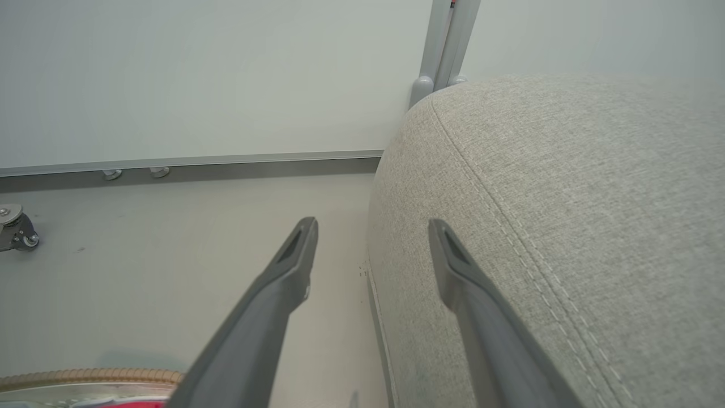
Say the depth of the spot at (297, 83). -> about 44.6 centimeters
Say the depth of the baseboard at (192, 162). -> about 52.1 centimeters
Say the depth of the spot at (567, 293). -> about 11.1 centimeters
Say the depth of the spot at (188, 34). -> about 37.4 centimeters
Say the depth of the spot at (82, 59). -> about 36.8 centimeters
Say the depth of the spot at (442, 37). -> about 43.1 centimeters
